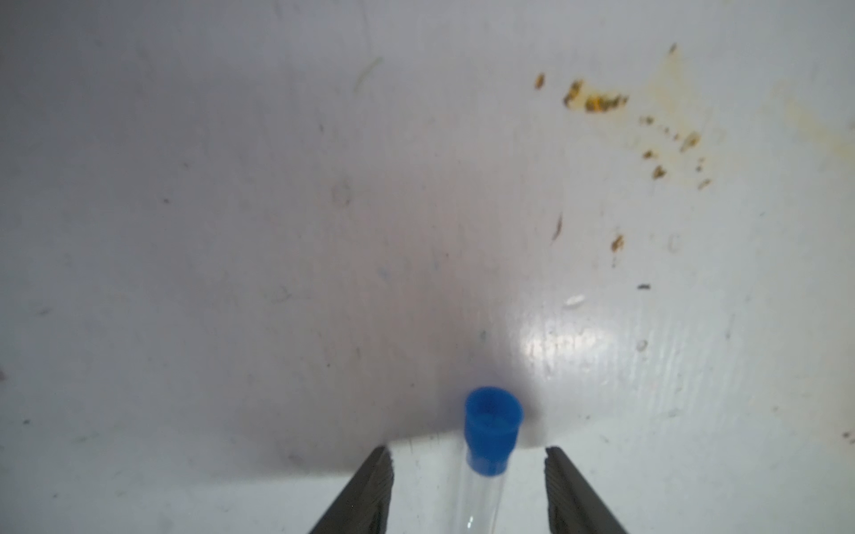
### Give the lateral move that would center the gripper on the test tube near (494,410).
0.6 in right.

